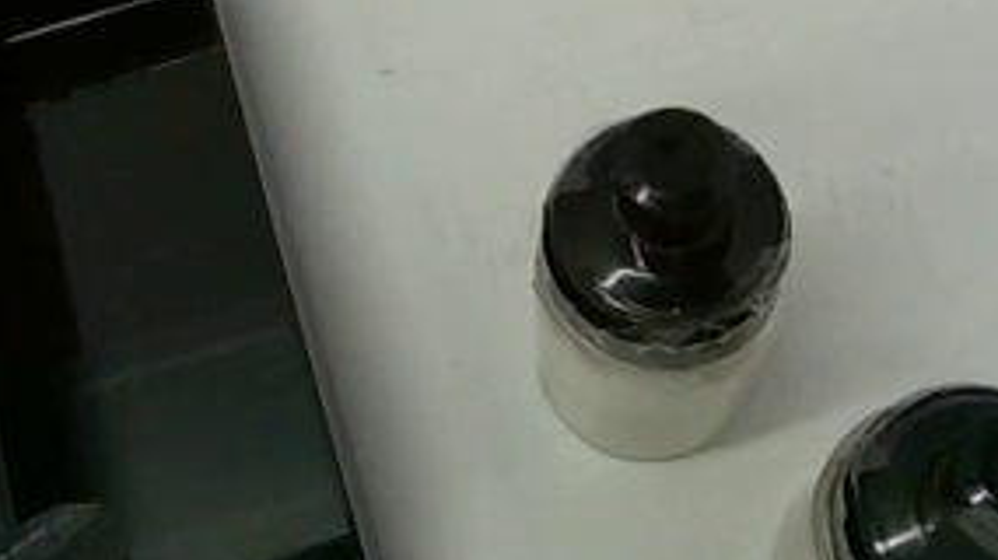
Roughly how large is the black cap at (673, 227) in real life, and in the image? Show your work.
Physical size ≈ 5.5 cm
Edges: (544, 227), (786, 227)
Size in the image = 786 - 544 = 242 px
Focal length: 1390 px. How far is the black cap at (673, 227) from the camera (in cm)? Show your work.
Distance from the camera = focal length × physical size / size in the image = 1390 × 5.5 / 242 = 31.6 cm
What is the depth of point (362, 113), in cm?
45.2
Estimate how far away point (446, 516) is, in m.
0.41
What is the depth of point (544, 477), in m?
0.41
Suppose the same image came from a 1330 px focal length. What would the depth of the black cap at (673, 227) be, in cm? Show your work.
Distance from the camera = focal length × physical size / size in the image = 1330 × 5.5 / 242 = 30.2 cm
